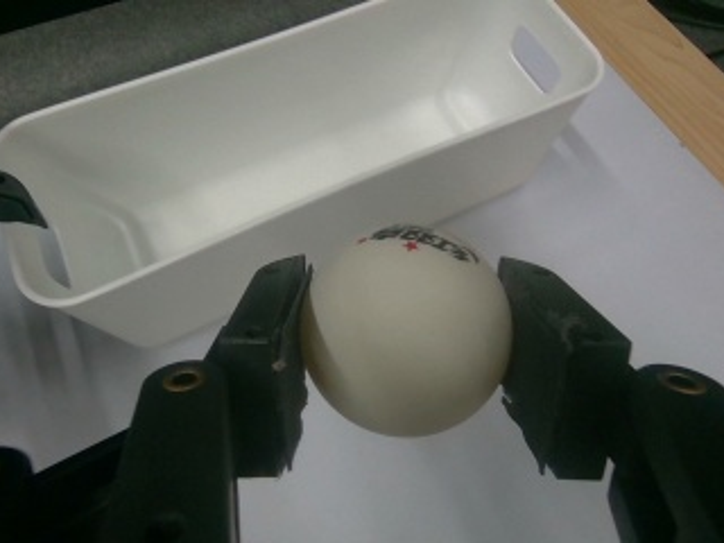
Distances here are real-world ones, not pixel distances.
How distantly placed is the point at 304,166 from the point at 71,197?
0.135m

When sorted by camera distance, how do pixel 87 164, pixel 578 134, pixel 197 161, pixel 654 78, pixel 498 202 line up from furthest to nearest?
pixel 654 78 > pixel 578 134 > pixel 498 202 > pixel 197 161 > pixel 87 164

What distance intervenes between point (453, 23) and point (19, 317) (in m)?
0.307

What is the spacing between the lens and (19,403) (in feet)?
0.850

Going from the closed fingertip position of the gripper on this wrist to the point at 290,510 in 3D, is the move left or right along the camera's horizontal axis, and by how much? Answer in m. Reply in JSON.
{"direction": "left", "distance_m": 0.042}

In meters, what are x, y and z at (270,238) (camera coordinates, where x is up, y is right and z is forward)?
(0.014, -0.040, 0.213)

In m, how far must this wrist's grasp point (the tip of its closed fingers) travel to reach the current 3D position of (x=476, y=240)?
0.203

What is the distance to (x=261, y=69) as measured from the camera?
24.9 centimetres

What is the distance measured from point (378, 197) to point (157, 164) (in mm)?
133

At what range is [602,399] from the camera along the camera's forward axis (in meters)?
0.073

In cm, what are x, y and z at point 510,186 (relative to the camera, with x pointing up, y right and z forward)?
(5.2, 9.1, 30.4)

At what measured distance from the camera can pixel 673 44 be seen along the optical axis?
39.9cm

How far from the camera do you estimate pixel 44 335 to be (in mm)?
273

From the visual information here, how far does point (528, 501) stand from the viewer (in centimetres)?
24.6

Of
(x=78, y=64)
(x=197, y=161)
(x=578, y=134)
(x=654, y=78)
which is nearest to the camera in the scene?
(x=197, y=161)

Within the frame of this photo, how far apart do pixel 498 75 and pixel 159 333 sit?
248 millimetres

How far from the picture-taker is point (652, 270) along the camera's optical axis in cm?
29.7

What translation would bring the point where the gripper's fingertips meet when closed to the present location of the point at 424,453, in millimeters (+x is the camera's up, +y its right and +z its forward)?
(-85, 26, 141)

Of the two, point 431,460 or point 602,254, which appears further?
point 602,254

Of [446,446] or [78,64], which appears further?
[78,64]

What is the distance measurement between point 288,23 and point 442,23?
1.122 metres

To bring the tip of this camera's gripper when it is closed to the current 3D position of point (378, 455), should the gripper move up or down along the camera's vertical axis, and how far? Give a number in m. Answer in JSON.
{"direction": "down", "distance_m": 0.086}

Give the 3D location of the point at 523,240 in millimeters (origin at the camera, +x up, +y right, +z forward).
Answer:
(19, 99, 303)

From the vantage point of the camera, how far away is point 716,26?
4.075 feet

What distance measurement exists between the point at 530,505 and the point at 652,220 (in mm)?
190

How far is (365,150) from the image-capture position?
324 mm
